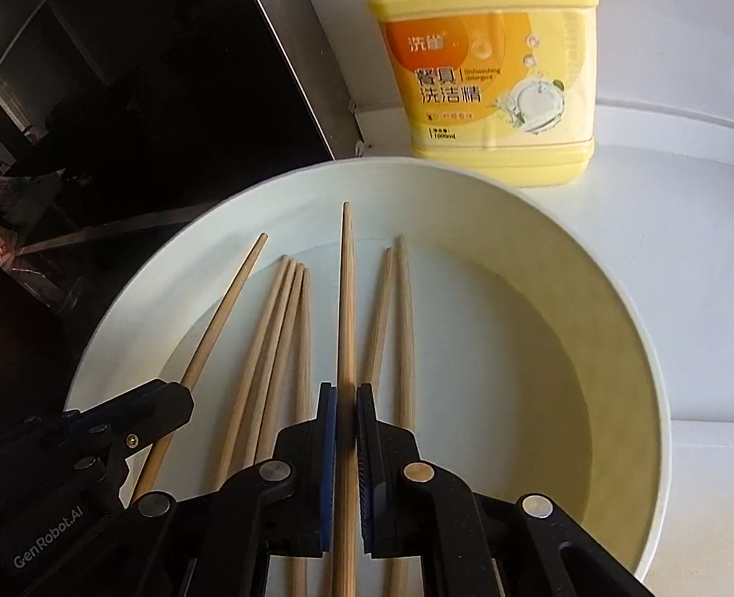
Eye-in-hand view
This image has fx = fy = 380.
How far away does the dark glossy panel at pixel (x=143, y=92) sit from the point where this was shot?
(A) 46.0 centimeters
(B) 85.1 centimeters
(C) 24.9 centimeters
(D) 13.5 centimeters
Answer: (C)
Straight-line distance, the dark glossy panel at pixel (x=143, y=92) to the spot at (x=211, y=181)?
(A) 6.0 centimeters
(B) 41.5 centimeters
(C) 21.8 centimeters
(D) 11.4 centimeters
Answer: (D)
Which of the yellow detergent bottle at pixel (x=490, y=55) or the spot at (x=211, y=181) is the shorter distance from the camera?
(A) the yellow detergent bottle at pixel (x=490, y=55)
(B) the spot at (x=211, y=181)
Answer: (A)
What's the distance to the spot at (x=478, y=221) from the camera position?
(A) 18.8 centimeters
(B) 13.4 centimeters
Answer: (A)
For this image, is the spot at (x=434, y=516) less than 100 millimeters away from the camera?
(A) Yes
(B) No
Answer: (A)
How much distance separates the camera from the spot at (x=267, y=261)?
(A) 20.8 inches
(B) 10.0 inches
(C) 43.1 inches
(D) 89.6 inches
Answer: (B)
